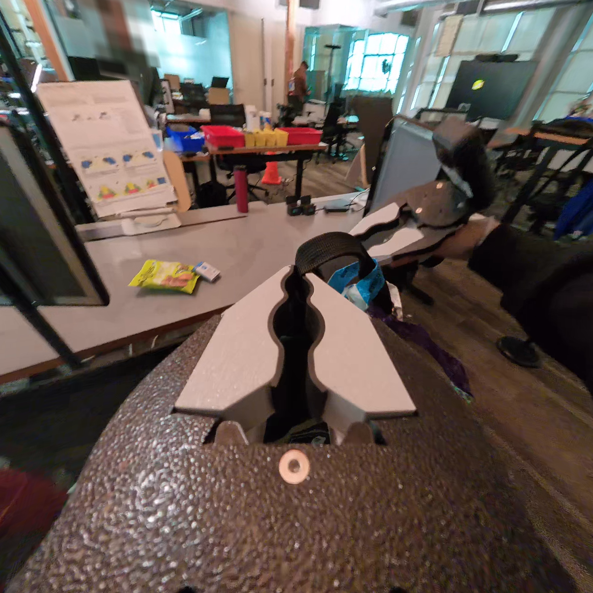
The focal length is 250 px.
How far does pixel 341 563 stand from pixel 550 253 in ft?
1.229

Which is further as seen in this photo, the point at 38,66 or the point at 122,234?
the point at 38,66

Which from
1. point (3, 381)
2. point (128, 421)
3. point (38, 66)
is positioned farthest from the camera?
point (38, 66)

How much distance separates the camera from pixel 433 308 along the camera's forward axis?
1.938m

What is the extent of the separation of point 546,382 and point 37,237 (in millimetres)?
2312

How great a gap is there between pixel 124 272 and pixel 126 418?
956mm

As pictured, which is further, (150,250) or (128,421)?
(150,250)

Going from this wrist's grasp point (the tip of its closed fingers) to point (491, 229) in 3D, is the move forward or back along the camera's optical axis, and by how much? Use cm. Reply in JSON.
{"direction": "forward", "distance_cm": 15.4}

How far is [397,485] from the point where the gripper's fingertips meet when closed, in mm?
118

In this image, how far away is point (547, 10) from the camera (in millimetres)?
4909

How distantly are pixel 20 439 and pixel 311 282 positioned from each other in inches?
9.64

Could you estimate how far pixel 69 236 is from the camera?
0.416 meters

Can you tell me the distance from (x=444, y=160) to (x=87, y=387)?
1.244ft

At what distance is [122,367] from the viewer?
0.204 meters

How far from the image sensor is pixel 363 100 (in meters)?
1.360

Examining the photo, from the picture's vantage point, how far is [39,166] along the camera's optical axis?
356 millimetres

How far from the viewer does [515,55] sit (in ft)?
16.285

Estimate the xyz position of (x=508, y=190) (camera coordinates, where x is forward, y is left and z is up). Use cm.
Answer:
(426.7, -363.6, 181.4)

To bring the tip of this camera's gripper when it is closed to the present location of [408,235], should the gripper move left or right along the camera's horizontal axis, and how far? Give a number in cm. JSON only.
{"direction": "right", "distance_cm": 13.1}

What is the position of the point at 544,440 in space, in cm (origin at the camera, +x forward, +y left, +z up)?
(124.0, -123.7, -71.9)

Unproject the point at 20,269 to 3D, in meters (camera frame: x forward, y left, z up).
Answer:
(0.441, 0.488, 0.047)

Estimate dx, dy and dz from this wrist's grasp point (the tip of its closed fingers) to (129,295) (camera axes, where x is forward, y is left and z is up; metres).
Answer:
(0.611, 0.512, -0.010)

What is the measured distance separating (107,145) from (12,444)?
108.0 cm

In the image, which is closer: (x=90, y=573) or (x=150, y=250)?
(x=90, y=573)

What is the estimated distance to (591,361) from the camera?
0.812 feet

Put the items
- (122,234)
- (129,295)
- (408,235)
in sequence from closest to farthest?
(408,235) → (129,295) → (122,234)

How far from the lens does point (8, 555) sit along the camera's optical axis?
0.650 m
